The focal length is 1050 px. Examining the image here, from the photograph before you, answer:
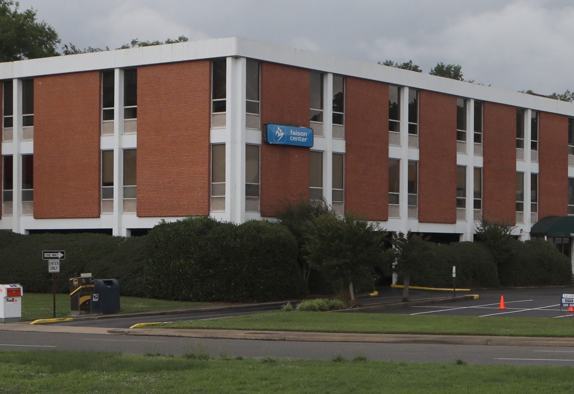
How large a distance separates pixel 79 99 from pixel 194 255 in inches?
480

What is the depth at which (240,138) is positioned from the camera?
43895 millimetres

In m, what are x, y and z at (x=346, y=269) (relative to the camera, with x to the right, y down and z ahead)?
(2.17, 2.64, 38.35)

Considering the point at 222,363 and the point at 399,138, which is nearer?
the point at 222,363

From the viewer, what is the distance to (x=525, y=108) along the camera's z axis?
60.5 meters

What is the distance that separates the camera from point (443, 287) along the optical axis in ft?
165

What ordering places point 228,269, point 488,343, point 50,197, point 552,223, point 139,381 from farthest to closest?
point 552,223 > point 50,197 > point 228,269 > point 488,343 > point 139,381

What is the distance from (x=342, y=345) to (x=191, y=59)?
23.5 metres

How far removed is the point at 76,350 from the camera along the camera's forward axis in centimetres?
2187

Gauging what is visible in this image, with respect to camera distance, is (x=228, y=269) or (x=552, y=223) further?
(x=552, y=223)

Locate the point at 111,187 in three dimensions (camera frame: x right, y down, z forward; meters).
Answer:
(-7.90, -0.44, 48.08)

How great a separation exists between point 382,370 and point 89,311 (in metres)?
20.5

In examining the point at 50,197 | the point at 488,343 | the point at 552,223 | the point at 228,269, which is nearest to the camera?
the point at 488,343

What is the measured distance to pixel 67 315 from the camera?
1403 inches

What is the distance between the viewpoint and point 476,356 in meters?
20.9

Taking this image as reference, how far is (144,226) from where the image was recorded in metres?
46.7

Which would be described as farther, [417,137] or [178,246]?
[417,137]

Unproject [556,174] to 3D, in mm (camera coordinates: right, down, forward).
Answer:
(16206, -1356, 62434)

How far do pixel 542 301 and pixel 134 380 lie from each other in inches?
1152

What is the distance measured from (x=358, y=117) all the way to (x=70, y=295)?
18.9 m

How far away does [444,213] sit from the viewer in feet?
180

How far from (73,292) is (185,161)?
38.1 ft

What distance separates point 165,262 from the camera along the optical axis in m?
41.7
